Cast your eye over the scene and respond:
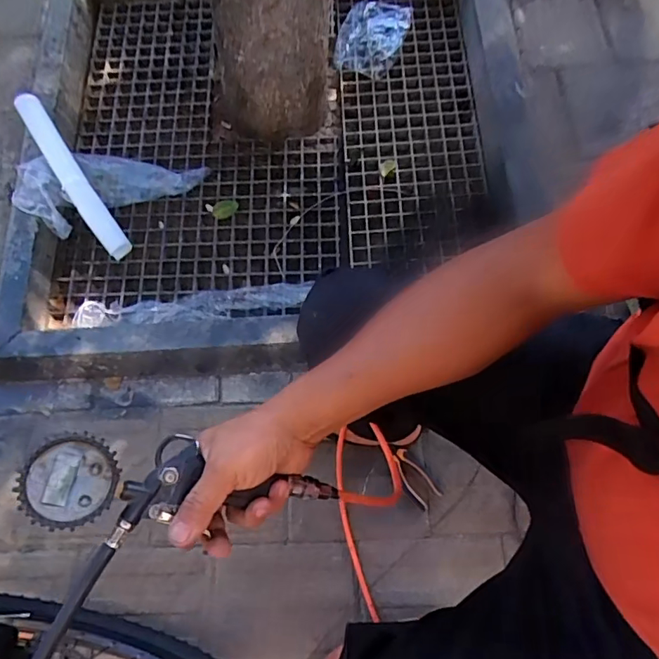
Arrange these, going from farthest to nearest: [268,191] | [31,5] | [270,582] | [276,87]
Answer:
[31,5], [268,191], [276,87], [270,582]

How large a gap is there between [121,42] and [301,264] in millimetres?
734

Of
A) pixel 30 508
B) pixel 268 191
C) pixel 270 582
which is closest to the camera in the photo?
pixel 30 508

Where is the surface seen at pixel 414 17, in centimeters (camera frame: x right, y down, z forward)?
(21.2, -77.6, 128.1)

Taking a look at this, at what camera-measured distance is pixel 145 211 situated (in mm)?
1141

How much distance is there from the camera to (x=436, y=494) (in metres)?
0.876

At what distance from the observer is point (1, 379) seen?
99.4 centimetres

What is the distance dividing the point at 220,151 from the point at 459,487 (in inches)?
34.85

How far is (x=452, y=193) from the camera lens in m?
1.140

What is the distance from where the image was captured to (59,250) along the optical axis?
107.8 centimetres

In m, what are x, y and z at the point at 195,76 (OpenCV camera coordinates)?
(-0.319, -0.602, 1.221)

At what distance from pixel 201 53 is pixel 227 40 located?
1.192 ft

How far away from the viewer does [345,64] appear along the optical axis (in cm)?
119.9

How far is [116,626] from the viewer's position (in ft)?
2.713

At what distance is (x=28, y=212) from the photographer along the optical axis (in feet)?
3.417

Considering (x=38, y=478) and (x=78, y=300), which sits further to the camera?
(x=78, y=300)

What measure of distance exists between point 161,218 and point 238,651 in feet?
2.839

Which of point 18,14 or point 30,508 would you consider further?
point 18,14

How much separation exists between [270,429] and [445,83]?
3.645 ft

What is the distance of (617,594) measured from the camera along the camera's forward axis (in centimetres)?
36.2

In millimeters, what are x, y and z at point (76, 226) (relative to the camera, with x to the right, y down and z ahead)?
(-541, -221, 1092)

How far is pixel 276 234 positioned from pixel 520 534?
75.4cm
